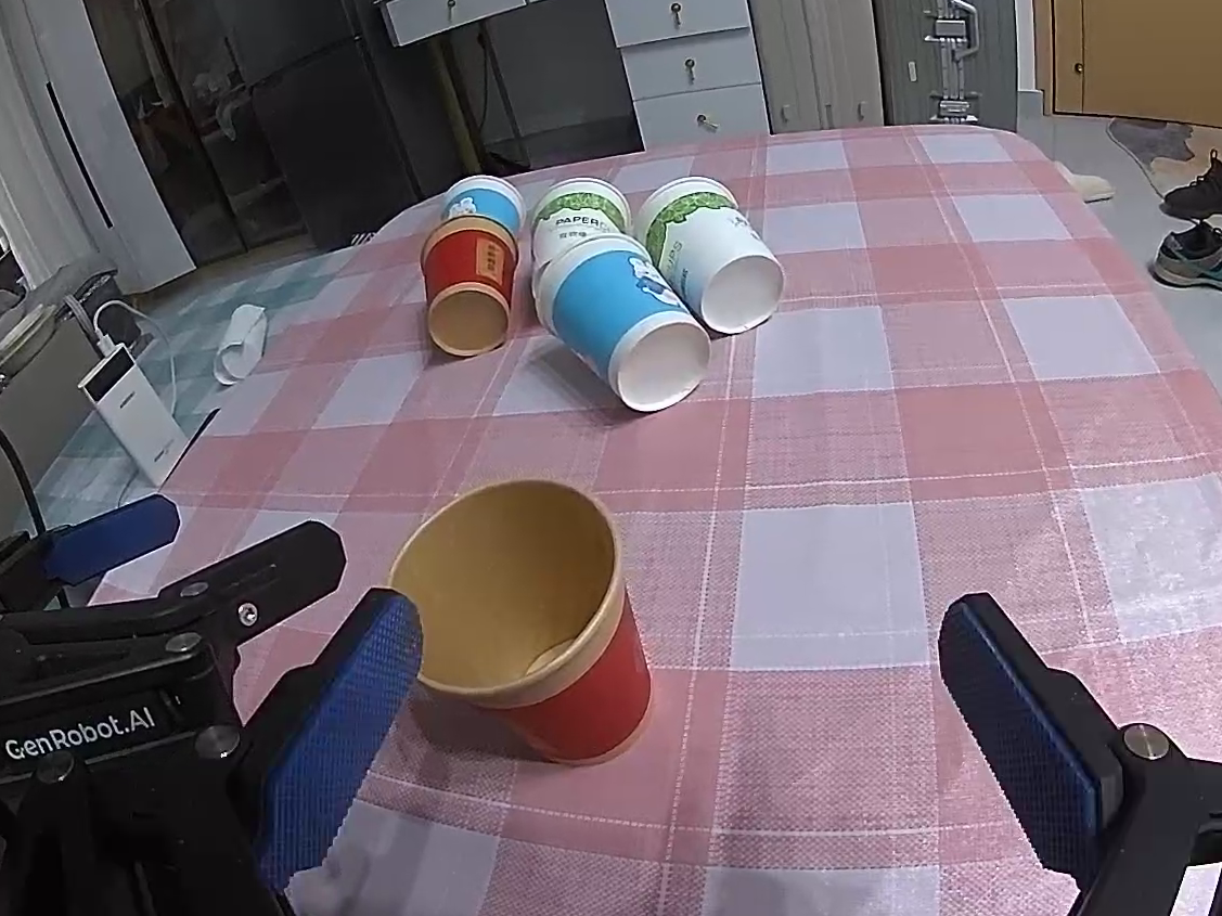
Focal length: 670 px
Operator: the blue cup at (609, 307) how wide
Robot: Around 0.057 m, I'd say.
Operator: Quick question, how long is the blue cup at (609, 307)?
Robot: My estimate is 0.101 m.
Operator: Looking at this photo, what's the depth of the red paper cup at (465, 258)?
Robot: It's 0.412 m away.
